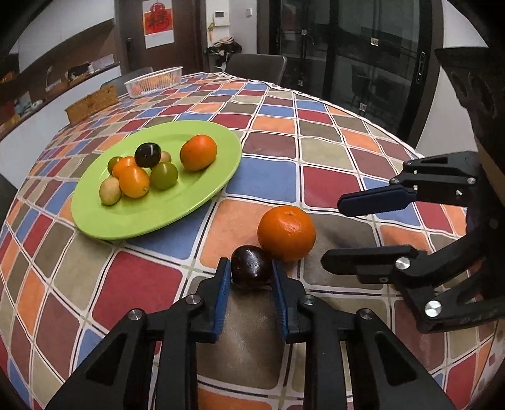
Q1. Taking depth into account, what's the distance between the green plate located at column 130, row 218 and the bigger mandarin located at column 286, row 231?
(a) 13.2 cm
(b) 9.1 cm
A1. a

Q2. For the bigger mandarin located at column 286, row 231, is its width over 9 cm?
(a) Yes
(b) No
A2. b

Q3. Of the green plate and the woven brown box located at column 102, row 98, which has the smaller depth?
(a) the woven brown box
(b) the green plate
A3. b

